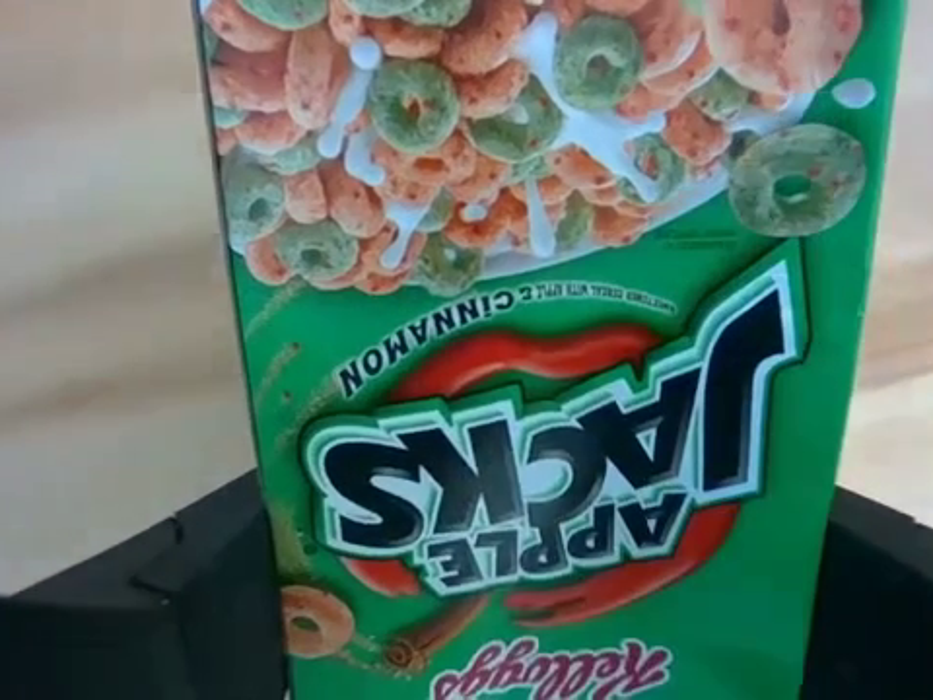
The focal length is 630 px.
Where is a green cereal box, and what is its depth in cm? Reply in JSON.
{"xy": [549, 185], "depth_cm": 6.4}
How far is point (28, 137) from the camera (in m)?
0.130
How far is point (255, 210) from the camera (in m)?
0.065
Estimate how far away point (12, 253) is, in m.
0.131
